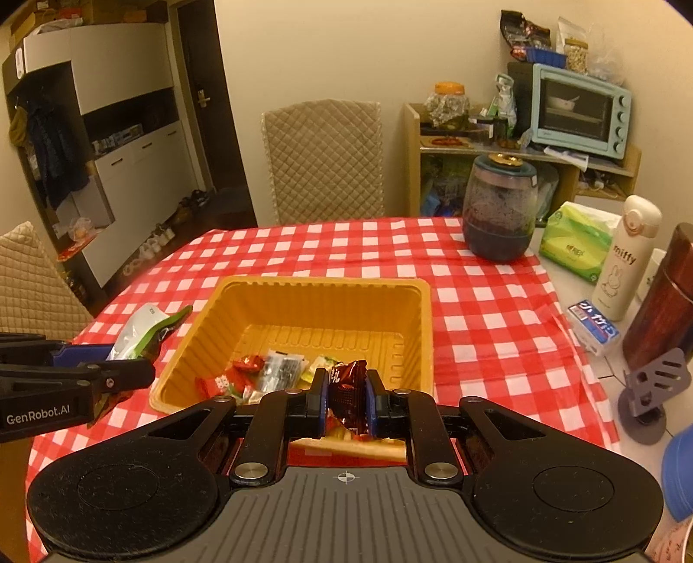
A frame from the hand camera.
extra depth of the green tissue pack located at <576, 243> over the dark red-brown snack packet located at <347, 386>: 13 inches
closer one (the quilted chair located at <323, 160>, pixel <126, 313>): Pixel <126, 313>
closest to lens, the orange plastic tray located at <427, 329> or pixel <150, 53>: The orange plastic tray located at <427, 329>
depth at the small blue box located at <594, 329>: 13 inches
pixel <534, 244> range from camera: 21 inches
pixel <543, 351> camera range: 14 inches
